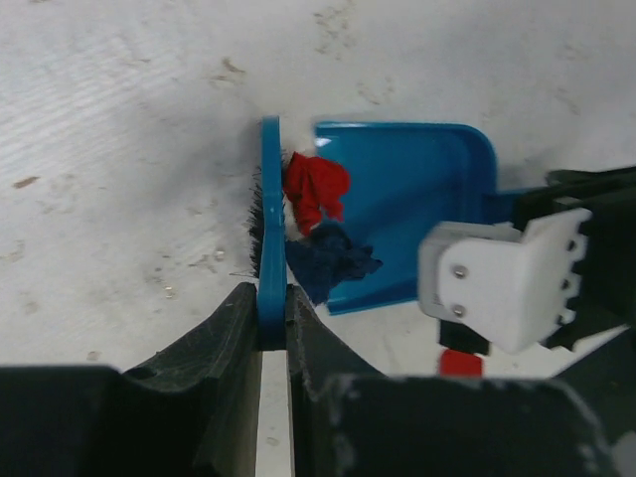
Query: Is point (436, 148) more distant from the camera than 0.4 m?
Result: No
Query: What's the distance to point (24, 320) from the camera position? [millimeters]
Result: Roughly 234 mm
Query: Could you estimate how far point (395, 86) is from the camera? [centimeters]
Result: Roughly 27.6 cm
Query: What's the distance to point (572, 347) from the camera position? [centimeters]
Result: Roughly 22.3 cm
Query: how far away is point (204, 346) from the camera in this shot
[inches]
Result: Roughly 3.5 in
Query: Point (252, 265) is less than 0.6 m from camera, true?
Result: Yes
